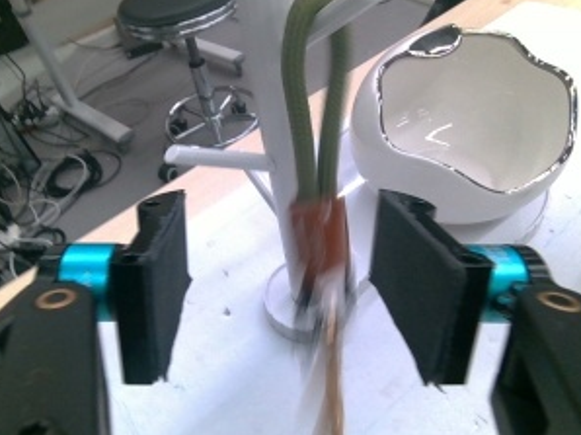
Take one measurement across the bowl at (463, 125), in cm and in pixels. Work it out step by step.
Physical size ≈ 12.4 cm
Opposite edges: (369, 72), (559, 173)
Apparent size = √((559 - 369)² + (173 - 72)²) = 215 px
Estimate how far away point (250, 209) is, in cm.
36.0
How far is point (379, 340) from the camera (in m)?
0.268
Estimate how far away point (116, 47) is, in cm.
206.6
